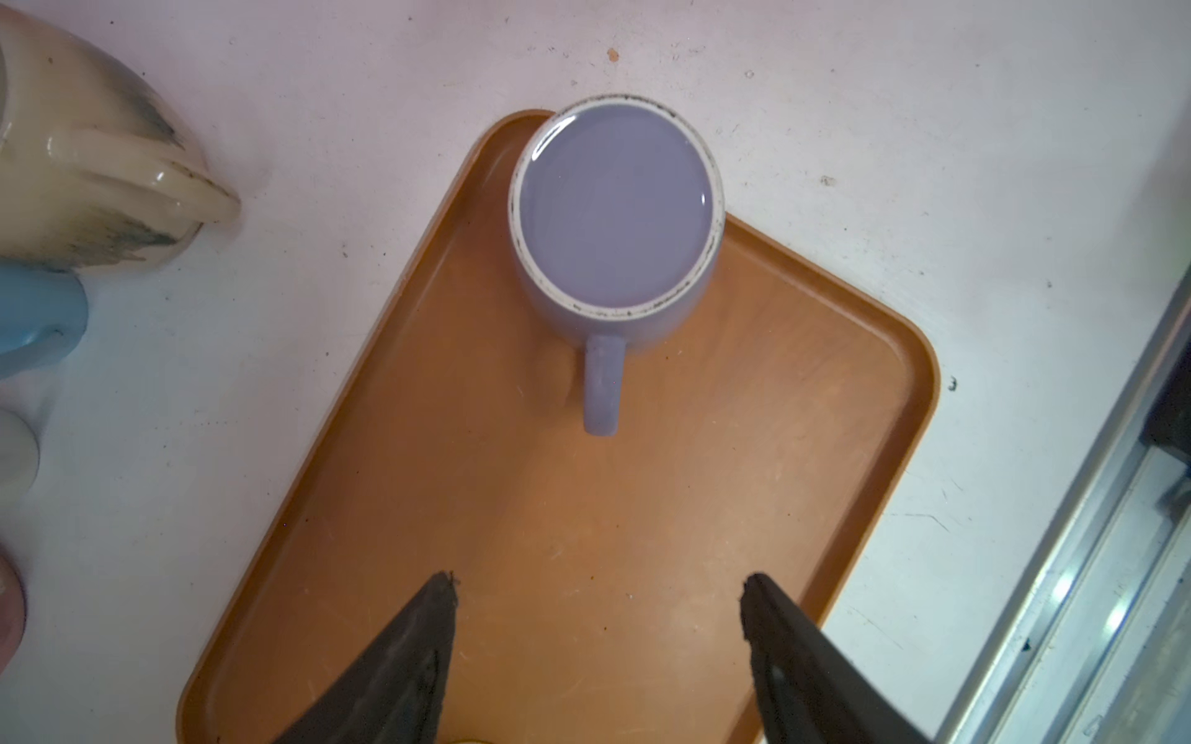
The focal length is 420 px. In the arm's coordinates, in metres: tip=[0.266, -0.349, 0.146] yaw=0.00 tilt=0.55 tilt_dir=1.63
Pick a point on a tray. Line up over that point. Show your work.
Tray: pixel (580, 503)
Going straight down, the gripper lands at: (606, 487)
Error right in the picture ≈ -0.013 m
Error up in the picture ≈ -0.008 m
Picture right, in the arm's axes = (cos(yaw), sin(yaw)) = (cos(0.00), sin(0.00)) = (1.000, 0.000)
Picture up, in the arm's axes = (-sin(yaw), cos(yaw)) = (0.000, 1.000)
Move = error right × picture right + error up × picture up = -0.013 × (1.000, 0.000) + (-0.008) × (0.000, 1.000) = (-0.013, -0.008) m
New position = tip + move = (0.266, -0.349) + (-0.013, -0.008) = (0.253, -0.357) m
Length of the move = √((-0.013)² + (-0.008)²) = 0.015 m
Lined up before the move (within 0.02 m)? 0.015 < 0.02, so yes
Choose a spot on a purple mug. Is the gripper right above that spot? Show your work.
Purple mug: pixel (616, 212)
Going straight down, the gripper lands at: (606, 487)
Error right in the picture ≈ 0.006 m
Error up in the picture ≈ 0.103 m
Picture right, in the arm's axes = (cos(yaw), sin(yaw)) = (cos(0.00), sin(0.00)) = (1.000, 0.000)
Picture up, in the arm's axes = (-sin(yaw), cos(yaw)) = (0.000, 1.000)
Move = error right × picture right + error up × picture up = 0.006 × (1.000, 0.000) + 0.103 × (0.000, 1.000) = (0.006, 0.103) m
New position = tip + move = (0.266, -0.349) + (0.006, 0.103) = (0.272, -0.246) m
Length of the move = √(0.006² + 0.103²) = 0.103 m
Lined up (within 0.02 m)? 0.103 ≥ 0.02, so no
